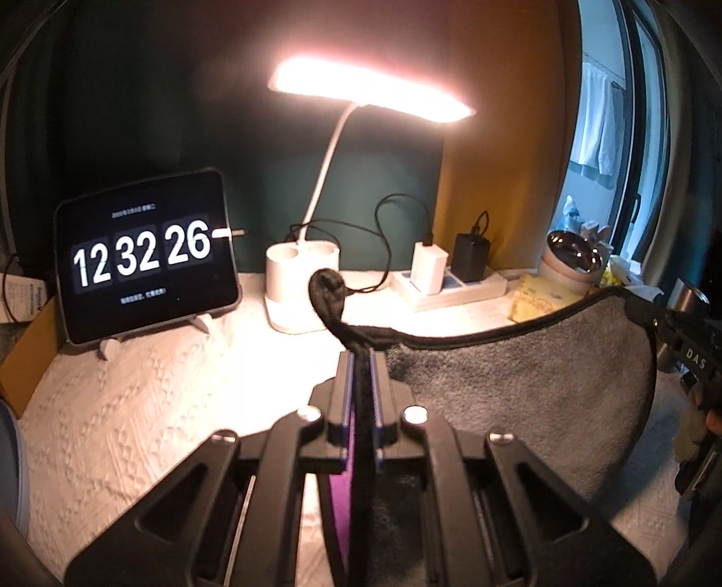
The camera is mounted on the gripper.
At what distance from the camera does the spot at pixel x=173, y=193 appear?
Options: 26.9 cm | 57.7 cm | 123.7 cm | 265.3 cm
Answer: 26.9 cm
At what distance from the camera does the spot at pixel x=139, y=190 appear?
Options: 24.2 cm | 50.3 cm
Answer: 24.2 cm
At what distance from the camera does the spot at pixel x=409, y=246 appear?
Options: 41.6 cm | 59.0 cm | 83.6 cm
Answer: 41.6 cm
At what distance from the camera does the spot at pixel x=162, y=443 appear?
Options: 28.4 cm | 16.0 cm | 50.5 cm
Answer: 16.0 cm
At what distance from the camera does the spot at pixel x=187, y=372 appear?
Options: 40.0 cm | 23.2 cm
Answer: 23.2 cm
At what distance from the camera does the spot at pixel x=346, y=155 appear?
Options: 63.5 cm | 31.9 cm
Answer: 31.9 cm
